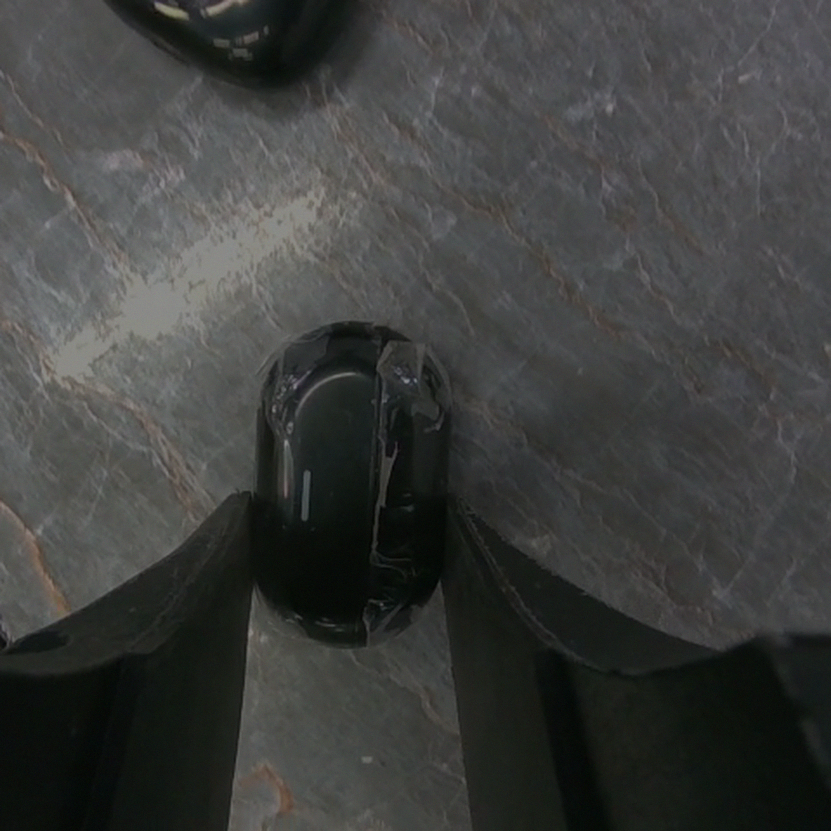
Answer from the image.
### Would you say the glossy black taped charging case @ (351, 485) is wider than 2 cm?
Yes

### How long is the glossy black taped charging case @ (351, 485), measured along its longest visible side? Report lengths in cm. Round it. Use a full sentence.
The longest side of the glossy black taped charging case @ (351, 485) is approximately 7 cm.

